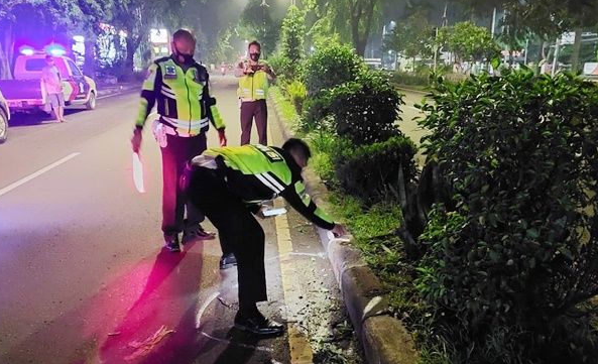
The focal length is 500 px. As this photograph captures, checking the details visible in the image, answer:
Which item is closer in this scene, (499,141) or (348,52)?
(499,141)

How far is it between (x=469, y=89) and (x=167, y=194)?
310 cm

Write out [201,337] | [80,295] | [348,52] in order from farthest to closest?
[348,52] > [80,295] > [201,337]

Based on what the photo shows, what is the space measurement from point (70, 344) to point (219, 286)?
1.15m

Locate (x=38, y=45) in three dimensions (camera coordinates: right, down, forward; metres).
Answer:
(-11.70, -6.13, 22.50)

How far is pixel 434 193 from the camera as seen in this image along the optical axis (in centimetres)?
327

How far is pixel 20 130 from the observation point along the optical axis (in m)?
12.6

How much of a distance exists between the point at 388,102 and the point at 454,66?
25.6 metres

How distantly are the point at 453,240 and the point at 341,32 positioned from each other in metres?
34.8

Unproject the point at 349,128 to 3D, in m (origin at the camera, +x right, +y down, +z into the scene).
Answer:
(0.62, -0.66, 6.11)

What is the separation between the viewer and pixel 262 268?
3.28m

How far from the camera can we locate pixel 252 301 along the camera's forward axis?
326 cm

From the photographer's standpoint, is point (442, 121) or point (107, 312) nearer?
point (442, 121)

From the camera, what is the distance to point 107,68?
3462cm

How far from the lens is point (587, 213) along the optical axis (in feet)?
7.80

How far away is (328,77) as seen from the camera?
8.94 meters

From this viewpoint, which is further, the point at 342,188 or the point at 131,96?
the point at 131,96

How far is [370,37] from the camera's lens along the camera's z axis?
47.6 metres

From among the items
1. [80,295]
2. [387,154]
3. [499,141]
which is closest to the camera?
[499,141]

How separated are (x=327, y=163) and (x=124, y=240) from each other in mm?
2600

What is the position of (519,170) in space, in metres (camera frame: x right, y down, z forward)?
(1.00, -0.05, 2.23)

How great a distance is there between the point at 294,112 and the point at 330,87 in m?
3.93

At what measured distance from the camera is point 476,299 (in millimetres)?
2305
